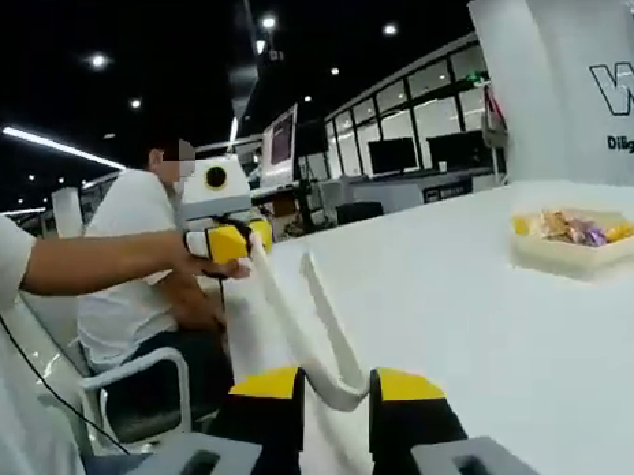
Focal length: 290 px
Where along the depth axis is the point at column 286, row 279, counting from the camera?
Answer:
~0.4 m
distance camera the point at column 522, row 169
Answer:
~2.2 m
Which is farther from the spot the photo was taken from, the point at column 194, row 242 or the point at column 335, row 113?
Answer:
The point at column 335, row 113
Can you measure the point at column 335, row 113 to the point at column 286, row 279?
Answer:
~5.2 m
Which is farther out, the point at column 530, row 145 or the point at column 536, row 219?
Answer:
The point at column 530, row 145
